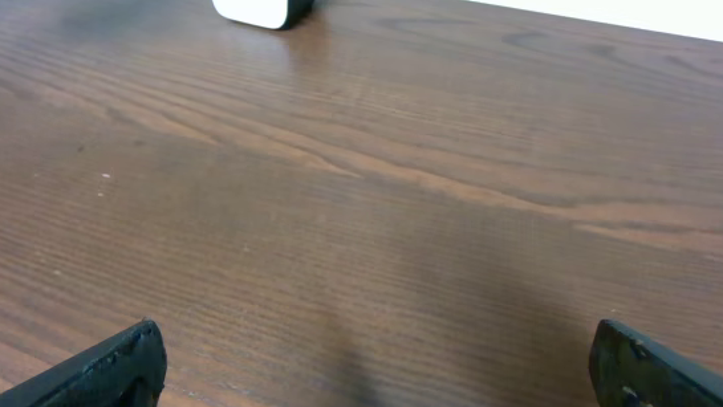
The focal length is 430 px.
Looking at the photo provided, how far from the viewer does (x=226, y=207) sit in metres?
0.268

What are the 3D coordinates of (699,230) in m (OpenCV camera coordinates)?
(0.214, 0.017, 0.265)

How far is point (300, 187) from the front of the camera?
283 mm

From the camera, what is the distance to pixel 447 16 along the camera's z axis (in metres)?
0.486

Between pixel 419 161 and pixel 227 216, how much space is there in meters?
0.135

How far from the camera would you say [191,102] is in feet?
1.139

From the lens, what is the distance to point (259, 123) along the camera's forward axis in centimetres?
33.0

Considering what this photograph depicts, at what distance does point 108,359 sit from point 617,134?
0.368 m

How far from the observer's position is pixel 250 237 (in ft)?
0.826

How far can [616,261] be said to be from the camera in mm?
247

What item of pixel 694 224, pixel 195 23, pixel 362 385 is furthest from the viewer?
pixel 195 23

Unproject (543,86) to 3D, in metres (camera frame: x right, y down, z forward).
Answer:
(0.164, -0.105, 0.383)

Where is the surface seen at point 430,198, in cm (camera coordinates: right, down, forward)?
(4.5, -0.3, 27.9)

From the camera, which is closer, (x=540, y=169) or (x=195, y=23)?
(x=540, y=169)

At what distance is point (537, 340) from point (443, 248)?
70 millimetres

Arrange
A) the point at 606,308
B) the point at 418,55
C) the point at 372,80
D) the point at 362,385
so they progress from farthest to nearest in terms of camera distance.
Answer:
the point at 418,55, the point at 372,80, the point at 606,308, the point at 362,385

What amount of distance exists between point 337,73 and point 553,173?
0.203 meters

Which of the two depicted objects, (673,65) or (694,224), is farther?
(673,65)

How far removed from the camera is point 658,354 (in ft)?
0.245

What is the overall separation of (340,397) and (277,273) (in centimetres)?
7.4

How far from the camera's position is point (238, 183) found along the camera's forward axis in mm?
284

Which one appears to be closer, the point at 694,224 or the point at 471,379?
the point at 471,379

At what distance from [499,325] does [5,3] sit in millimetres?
591
